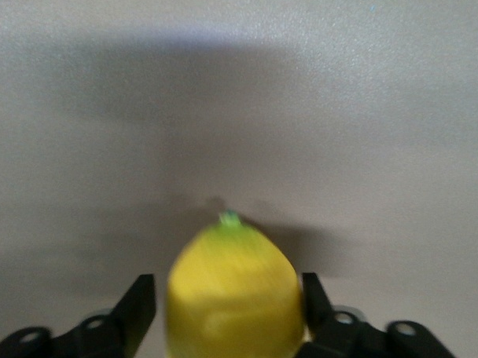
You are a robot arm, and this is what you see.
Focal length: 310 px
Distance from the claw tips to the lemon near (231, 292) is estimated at 4.6 centimeters.
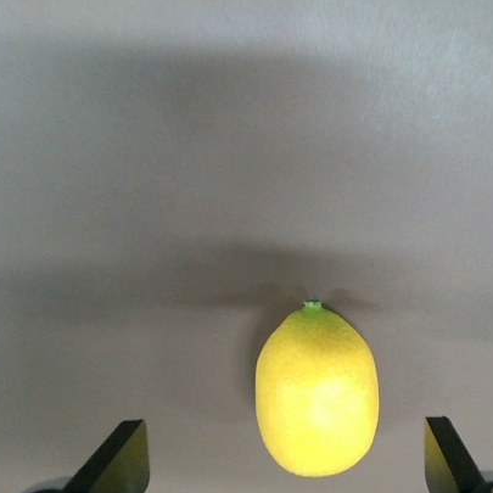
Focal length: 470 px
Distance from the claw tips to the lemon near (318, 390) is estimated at 3.8 centimeters.
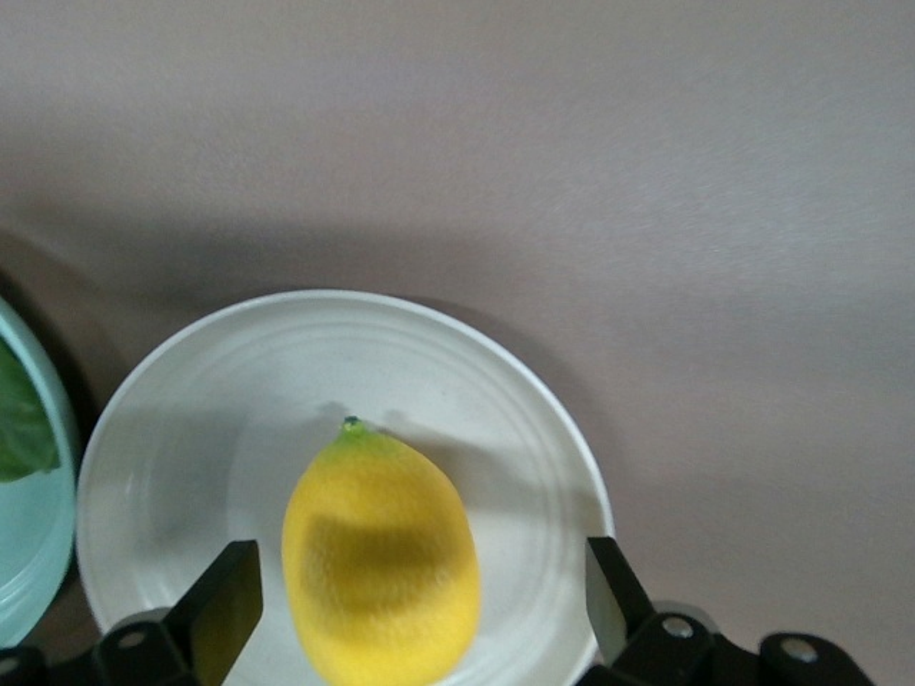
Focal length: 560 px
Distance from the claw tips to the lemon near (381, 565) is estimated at 1.5 centimeters.
